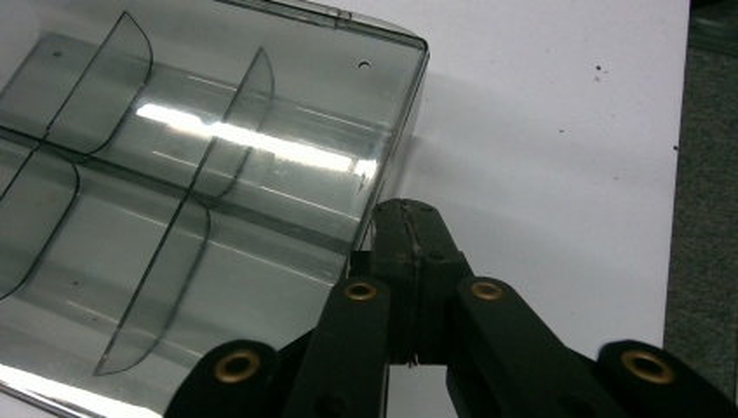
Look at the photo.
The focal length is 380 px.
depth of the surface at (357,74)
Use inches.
I'd estimate 6.6 inches.
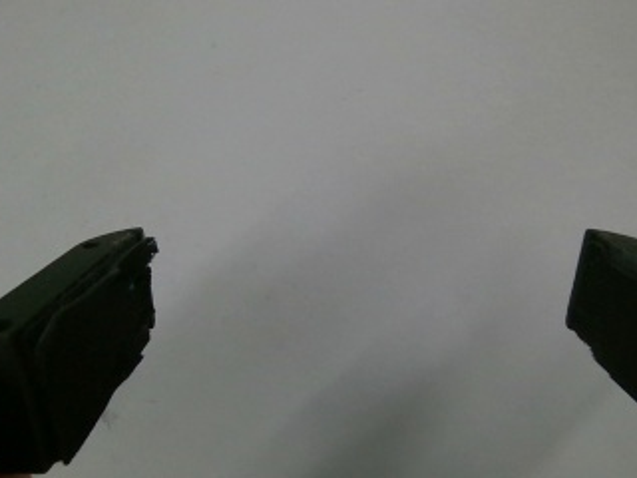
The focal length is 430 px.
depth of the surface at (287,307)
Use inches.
I'd estimate 6.2 inches.
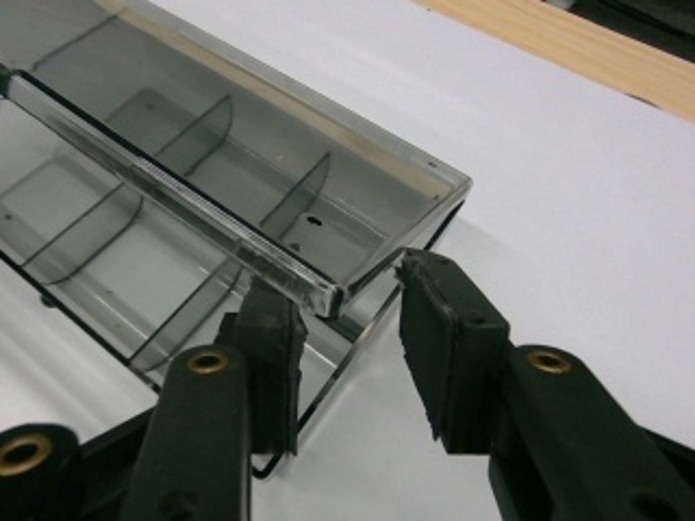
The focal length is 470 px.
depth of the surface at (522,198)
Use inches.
I'd estimate 9.6 inches.
